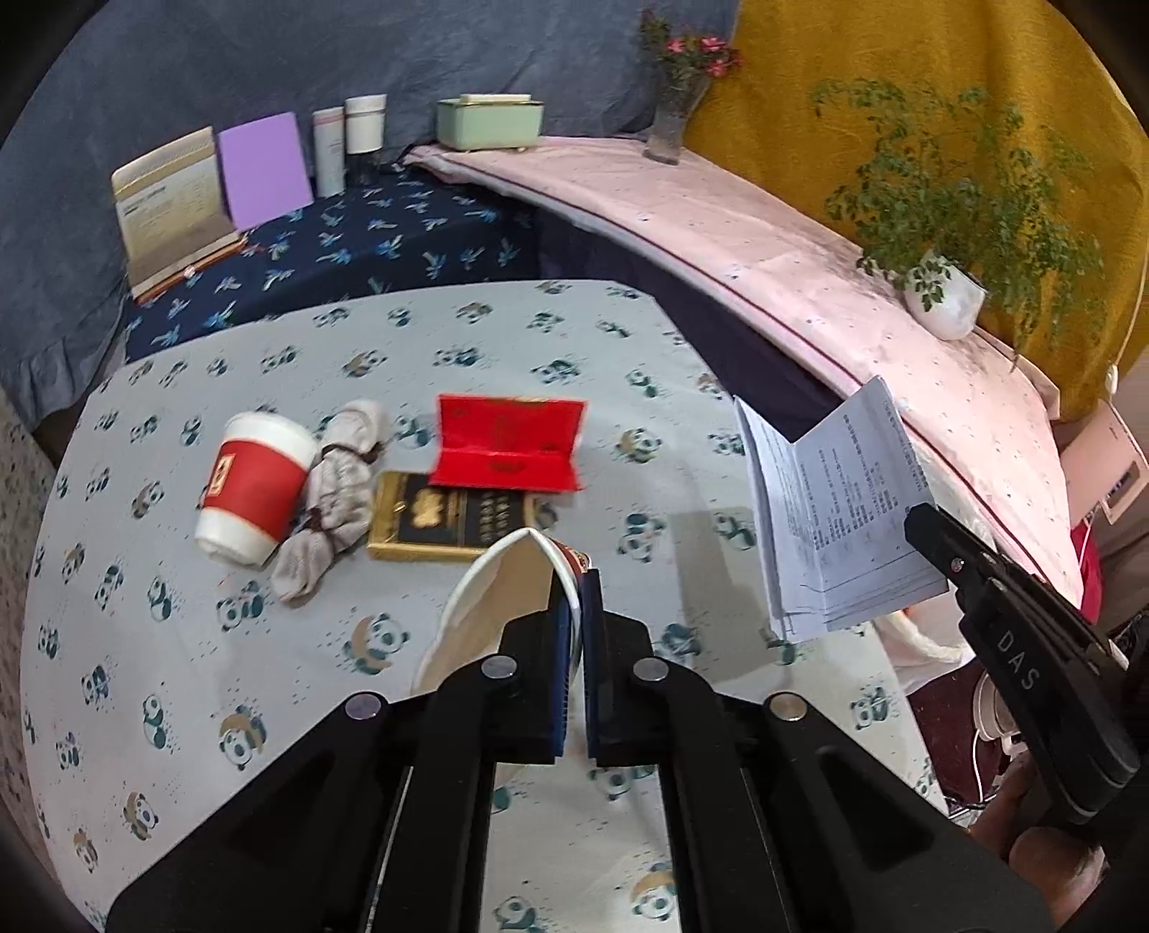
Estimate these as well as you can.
1. For the tied grey cloth at (352, 435) to be kept by the crop, which half of the frame should be trimmed off, right or left?
right
2. If the purple card at (261, 153) and the flower vase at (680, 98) were swept leftward together in the camera's view, which of the purple card at (261, 153) or the flower vase would be at the back, liable to be bumped from behind?
the flower vase
3. Cutting a strip off one side of this photo to lose the flower vase but keep the purple card at (261, 153), which side should I cut, right or left?
right
4. Is there more horizontal room between the tied grey cloth at (352, 435) and the left edge of the photo than between it and the right edge?
no
